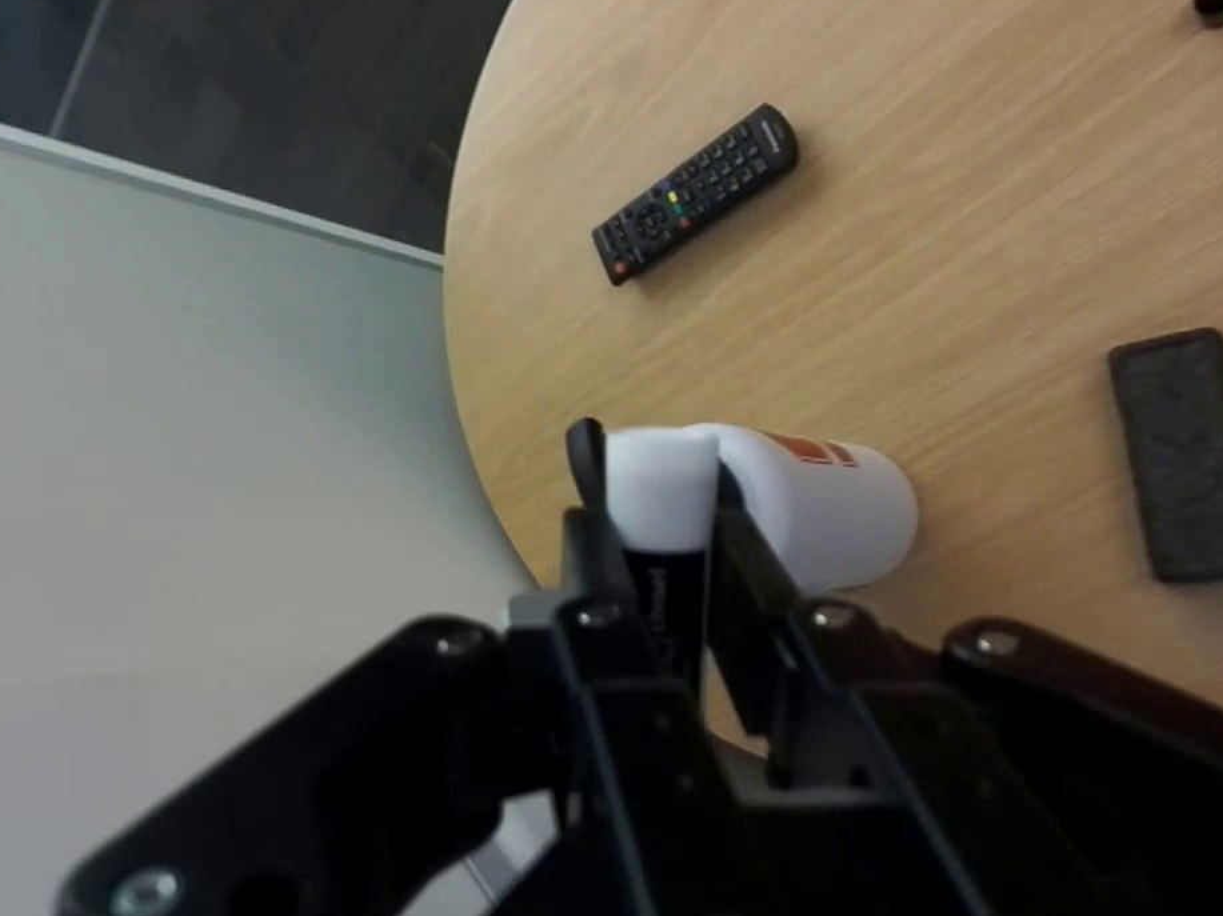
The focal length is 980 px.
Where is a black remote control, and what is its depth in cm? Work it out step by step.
Location: (751, 156)
Edge pixels: (603, 265), (790, 127)
Size in the image = sqrt((790 - 603)^2 + (265 - 127)^2) = 232 px
Physical size ≈ 15.6 cm
Distance = focal length * physical size / size in the image = 980 * 15.6 / 232 = 65.9 cm
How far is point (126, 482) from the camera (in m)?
0.63
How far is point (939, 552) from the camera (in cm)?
59.9
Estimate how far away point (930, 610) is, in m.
0.60
